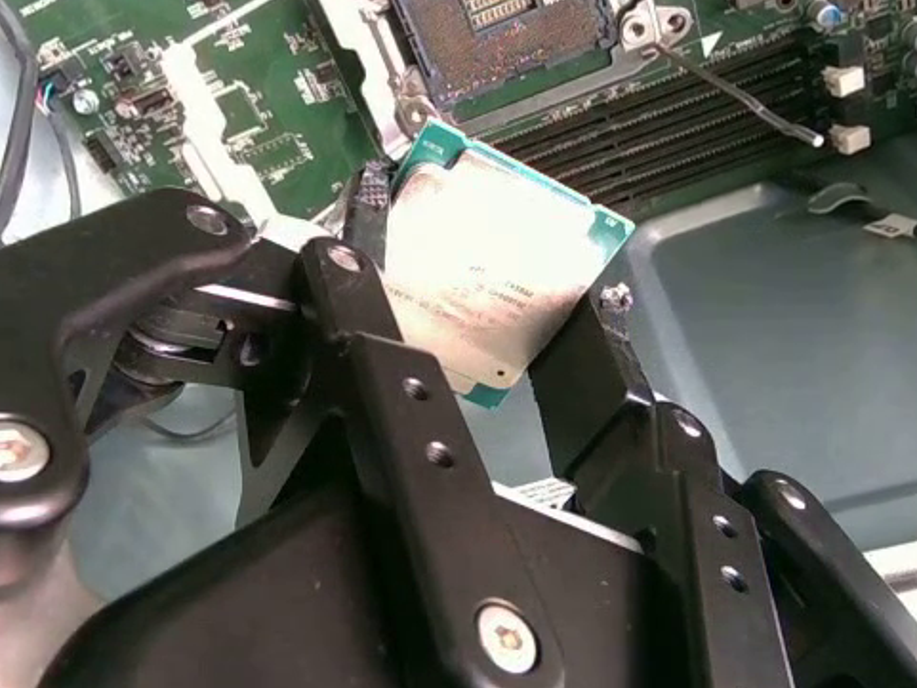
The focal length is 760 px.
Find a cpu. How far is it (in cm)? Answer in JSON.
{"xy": [489, 263], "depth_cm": 14.5}
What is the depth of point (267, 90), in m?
0.24
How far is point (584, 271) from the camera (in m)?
0.15
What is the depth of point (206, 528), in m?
0.23
